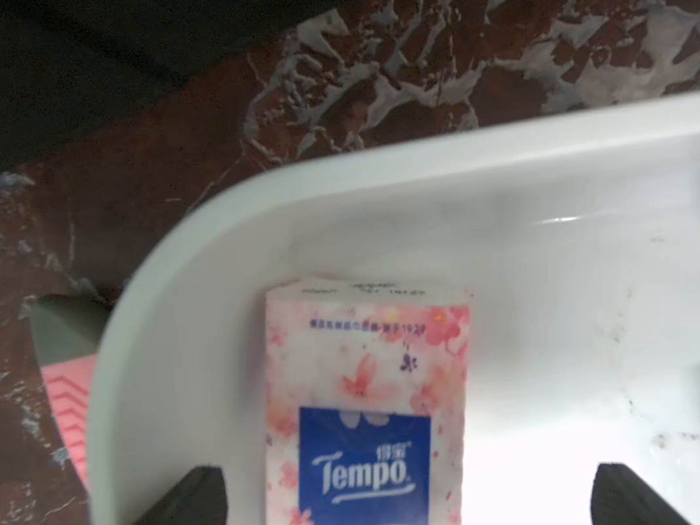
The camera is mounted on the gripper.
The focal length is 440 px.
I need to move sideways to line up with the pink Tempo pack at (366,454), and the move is 1.0cm left.
